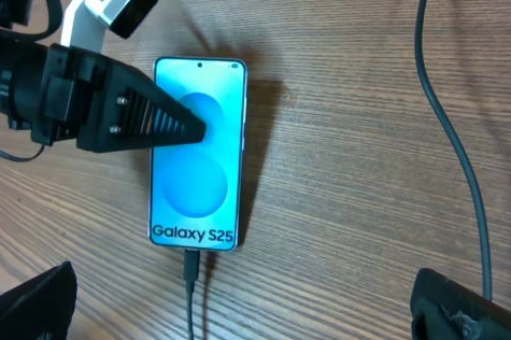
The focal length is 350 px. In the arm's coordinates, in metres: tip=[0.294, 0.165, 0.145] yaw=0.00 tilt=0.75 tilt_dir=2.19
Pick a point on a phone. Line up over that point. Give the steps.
Phone: at (195, 195)
Spot straight below the gripper: (356, 242)
Offset right in the image ≈ -0.111 m
Offset up in the image ≈ 0.033 m
Image right, in the arm's axes = (cos(yaw), sin(yaw)) = (cos(0.00), sin(0.00)) = (1.000, 0.000)
Image up, in the arm's axes = (-sin(yaw), cos(yaw)) = (0.000, 1.000)
Move = offset right · image right + offset up · image up = -0.111 · (1.000, 0.000) + 0.033 · (0.000, 1.000) = (-0.111, 0.033) m
Goal = tip + move = (0.294, 0.165) + (-0.111, 0.033) = (0.183, 0.198) m
Distance to move = √((-0.111)² + 0.033²) = 0.116 m
Lined up before moving (within 0.02 m)? 0.116 ≥ 0.02, so no
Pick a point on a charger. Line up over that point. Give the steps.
Charger: at (192, 267)
Spot straight below the gripper: (356, 242)
Offset right in the image ≈ -0.127 m
Offset up in the image ≈ -0.024 m
Image right, in the arm's axes = (cos(yaw), sin(yaw)) = (cos(0.00), sin(0.00)) = (1.000, 0.000)
Image up, in the arm's axes = (-sin(yaw), cos(yaw)) = (0.000, 1.000)
Move = offset right · image right + offset up · image up = -0.127 · (1.000, 0.000) + (-0.024) · (0.000, 1.000) = (-0.127, -0.024) m
Goal = tip + move = (0.294, 0.165) + (-0.127, -0.024) = (0.167, 0.141) m
Distance to move = √((-0.127)² + (-0.024)²) = 0.129 m
Lined up before moving (within 0.02 m)? 0.129 ≥ 0.02, so no
